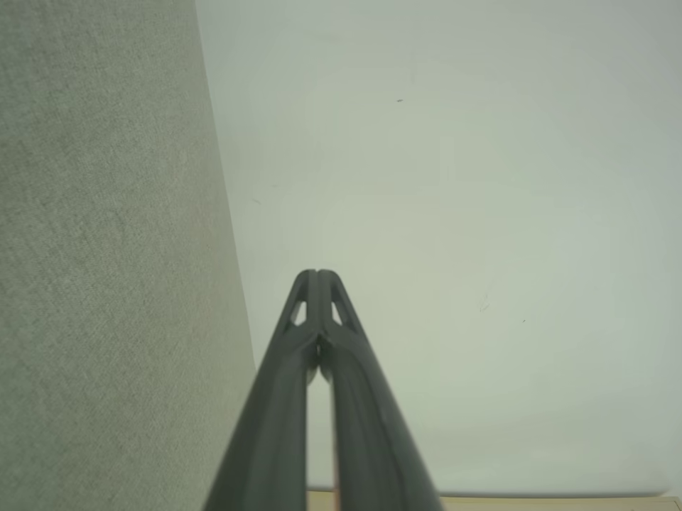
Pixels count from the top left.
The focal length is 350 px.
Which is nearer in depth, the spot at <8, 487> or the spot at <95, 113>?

the spot at <8, 487>

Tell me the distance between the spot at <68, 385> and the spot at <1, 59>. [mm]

147 mm

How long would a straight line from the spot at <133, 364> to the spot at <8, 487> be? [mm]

93 mm

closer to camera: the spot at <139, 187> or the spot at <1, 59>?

the spot at <1, 59>

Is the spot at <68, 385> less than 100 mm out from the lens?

no

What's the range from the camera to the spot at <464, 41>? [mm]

451 mm

